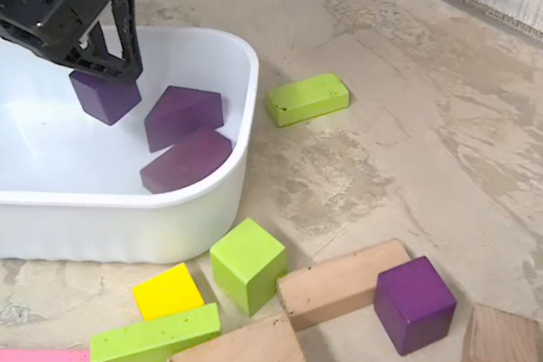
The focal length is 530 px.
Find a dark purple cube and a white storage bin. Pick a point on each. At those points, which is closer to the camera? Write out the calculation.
Dark purple cube: at (103, 95), depth: about 34.1 cm
White storage bin: at (30, 222), depth: about 28.6 cm
Comparison: 28.6 < 34.1
Closer: white storage bin
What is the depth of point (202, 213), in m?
0.289
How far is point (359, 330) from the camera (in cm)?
28.3
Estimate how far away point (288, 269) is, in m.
0.298
